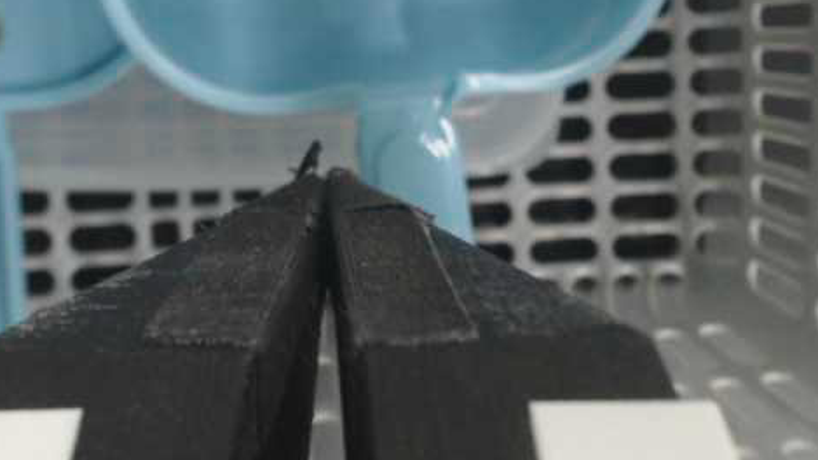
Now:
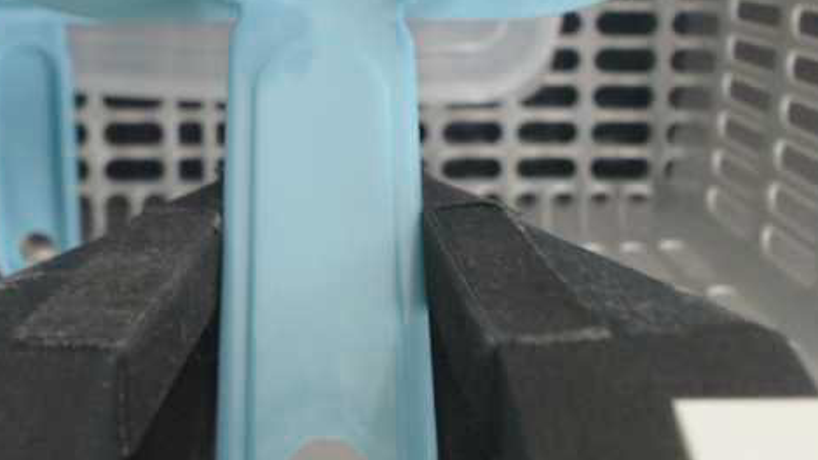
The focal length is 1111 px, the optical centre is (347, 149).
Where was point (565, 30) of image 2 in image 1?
[571, 97]
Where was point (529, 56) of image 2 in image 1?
[529, 126]
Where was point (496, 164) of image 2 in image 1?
[508, 248]
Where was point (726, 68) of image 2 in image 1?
[755, 127]
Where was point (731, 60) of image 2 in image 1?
[760, 116]
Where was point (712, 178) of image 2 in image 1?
[751, 251]
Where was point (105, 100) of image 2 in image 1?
[69, 202]
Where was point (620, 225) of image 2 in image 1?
[651, 309]
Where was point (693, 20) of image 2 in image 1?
[713, 76]
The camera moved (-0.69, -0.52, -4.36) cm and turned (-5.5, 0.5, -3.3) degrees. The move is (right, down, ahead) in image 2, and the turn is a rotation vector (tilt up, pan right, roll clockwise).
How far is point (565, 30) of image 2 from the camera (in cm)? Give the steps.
Same point in image 1: (571, 97)
Lens distortion: small
Corrected for the turn = (571, 97) rotated by (5.5, -0.5, 3.3) degrees = (569, 2)
Parallax in y = 2 − 30 = -28 px
Pixels from centre = 2 − 149 = -147 px
Depth = (focal length × move down − pixels from centre × move ahead) ÷ parallax = (1111 × (-0.52) − (-147) × (-4.36)) ÷ (-28) = (-577.72 − 640.92) ÷ (-28) = -1218.64 ÷ (-28) = 43.5 cm
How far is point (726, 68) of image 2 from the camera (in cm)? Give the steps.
Same point in image 1: (755, 127)
Lens distortion: small
Corrected for the turn = (755, 127) rotated by (5.5, -0.5, 3.3) degrees = (750, 43)
Parallax in y = 43 − 68 = -25 px
Pixels from centre = 43 − 149 = -106 px
Depth = (focal length × move down − pixels from centre × move ahead) ÷ parallax = (1111 × (-0.52) − (-106) × (-4.36)) ÷ (-25) = (-577.72 − 462.16) ÷ (-25) = -1039.88 ÷ (-25) = 41.6 cm
